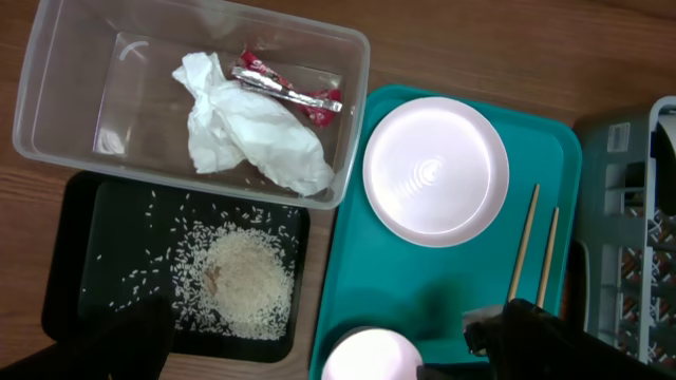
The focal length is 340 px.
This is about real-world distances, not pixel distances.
Between pixel x=349, y=140 and pixel x=267, y=315, the distance is 9 inches.
Between pixel x=169, y=67 and pixel x=534, y=39, the distance is 19 inches.
Between pixel x=32, y=57 and pixel x=307, y=360, the distance is 17 inches.
Measured from the camera, pixel x=307, y=360 is 17 inches away.
Of pixel x=267, y=315 and pixel x=349, y=140, the more remote from the camera is pixel x=267, y=315.
From the lens, pixel x=169, y=67 is about 17 inches away.
Pixel x=32, y=57 is at a depth of 12 inches.
